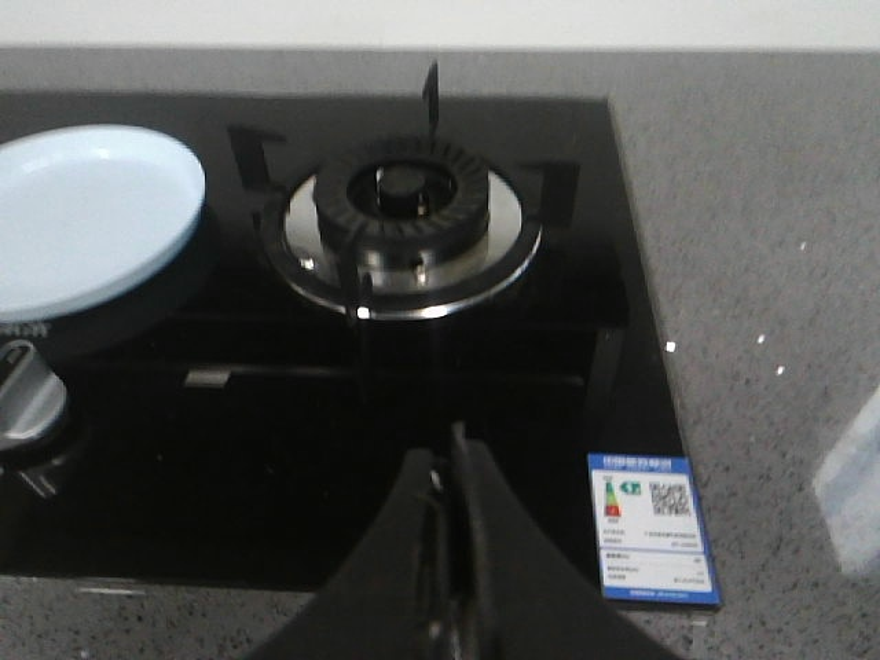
Compared with the jaws, is the blue-bordered energy label near x=649, y=546 on the left or the right? Format: JSON
Answer:
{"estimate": "right"}
Tell me the along-axis distance from the gripper's tips to the blue-bordered energy label near x=649, y=546. Give it in cm. Format: JSON
Answer:
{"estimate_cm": 13.8}
In the gripper's own coordinates, how far up or down is the blue-bordered energy label near x=649, y=546 from its approach axis in cm? Format: JSON Positive means up.
Answer:
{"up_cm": -12.2}
